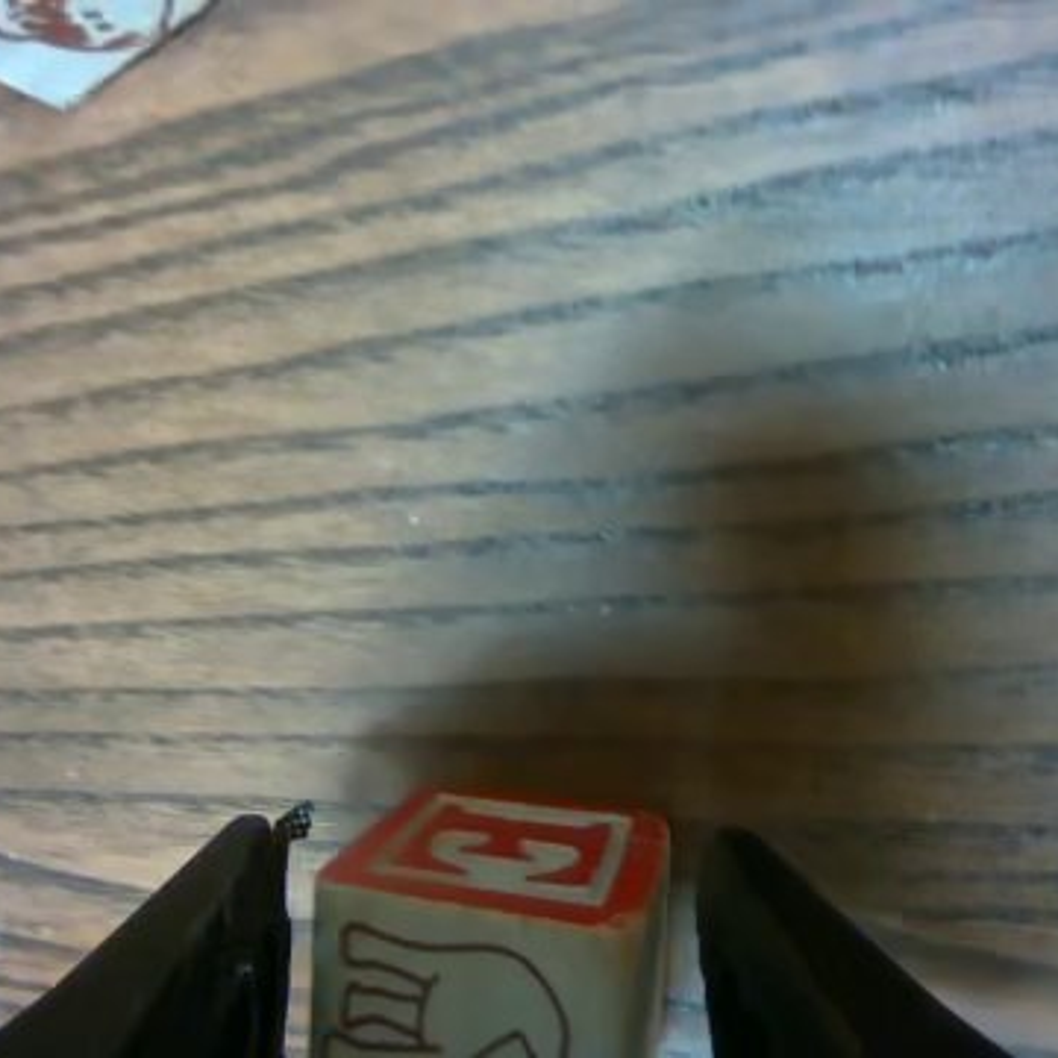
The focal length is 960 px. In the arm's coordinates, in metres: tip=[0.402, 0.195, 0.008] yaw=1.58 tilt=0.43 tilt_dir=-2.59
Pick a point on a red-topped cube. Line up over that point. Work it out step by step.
Red-topped cube: at (480, 868)
Going straight down, the gripper lands at: (515, 875)
Offset right in the image ≈ -0.001 m
Offset up in the image ≈ 0.004 m
Image right, in the arm's axes = (cos(yaw), sin(yaw)) = (cos(1.58), sin(1.58)) = (-0.009, 1.000)
Image up, in the arm's axes = (-sin(yaw), cos(yaw)) = (-1.000, -0.009)
Move = offset right * image right + offset up * image up = -0.001 * (-0.009, 1.000) + 0.004 * (-1.000, -0.009) = (-0.004, -0.001) m
Goal = tip + move = (0.402, 0.195) + (-0.004, -0.001) = (0.398, 0.194) m
Length of the move = sqrt((-0.004)^2 + (-0.001)^2) = 0.004 m
Lined up to begin with (within 0.02 m)? 0.004 < 0.02, so yes
